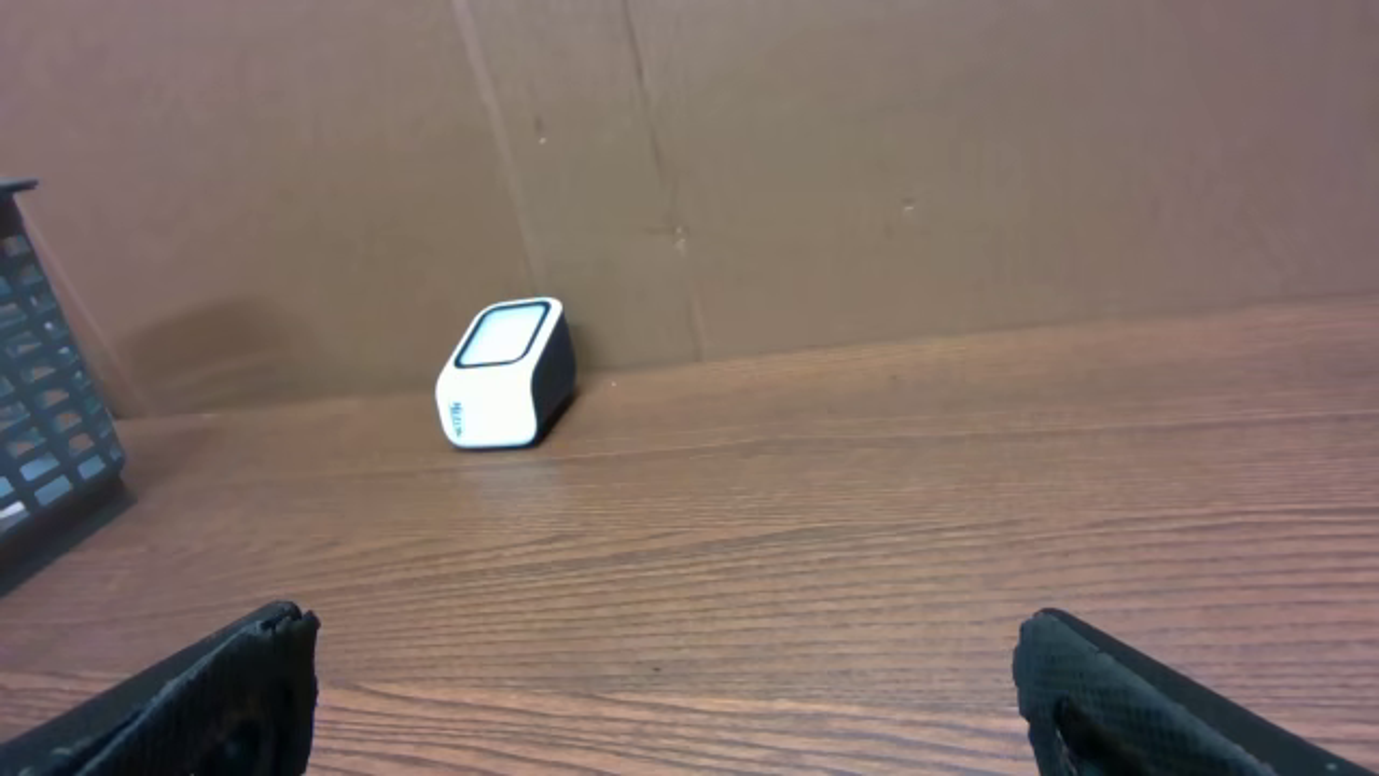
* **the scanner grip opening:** 115 mm
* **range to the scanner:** 558 mm
